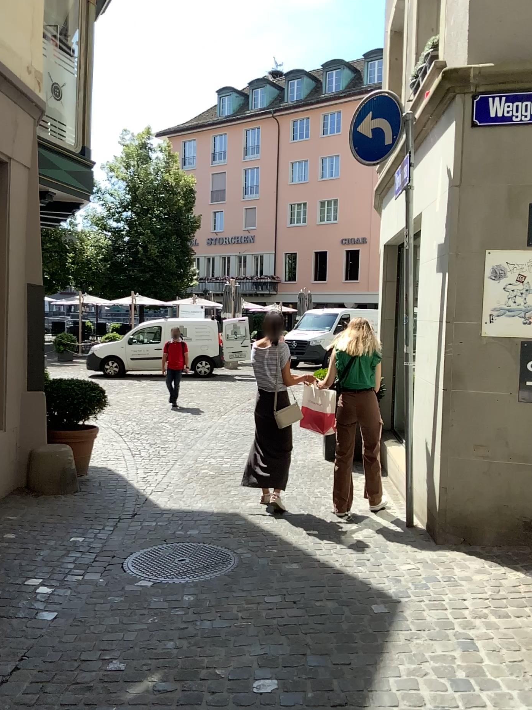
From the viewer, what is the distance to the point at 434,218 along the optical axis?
4.24 m

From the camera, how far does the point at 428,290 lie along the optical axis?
4282 mm

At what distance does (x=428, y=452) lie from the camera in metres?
4.34

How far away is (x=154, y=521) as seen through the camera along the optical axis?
4.75 m

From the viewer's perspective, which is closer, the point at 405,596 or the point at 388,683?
the point at 388,683

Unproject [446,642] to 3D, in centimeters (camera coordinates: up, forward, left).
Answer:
(-130, 276, -81)

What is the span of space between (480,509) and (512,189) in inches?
84.4

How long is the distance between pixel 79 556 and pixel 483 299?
10.3ft

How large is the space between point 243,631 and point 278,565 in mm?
889

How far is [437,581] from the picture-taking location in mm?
3454

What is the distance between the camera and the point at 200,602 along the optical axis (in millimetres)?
3268

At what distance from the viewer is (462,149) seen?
4042 millimetres

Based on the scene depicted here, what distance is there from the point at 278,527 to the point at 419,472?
1.13 meters

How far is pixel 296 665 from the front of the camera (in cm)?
261

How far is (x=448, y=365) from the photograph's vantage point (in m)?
4.17

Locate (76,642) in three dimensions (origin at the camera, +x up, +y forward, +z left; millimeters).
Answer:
(-1323, 2832, 871)

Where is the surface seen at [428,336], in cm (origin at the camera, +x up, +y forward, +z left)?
(13, 430, -114)

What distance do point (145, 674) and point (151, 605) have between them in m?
0.69

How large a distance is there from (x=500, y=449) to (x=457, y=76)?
2.52 meters
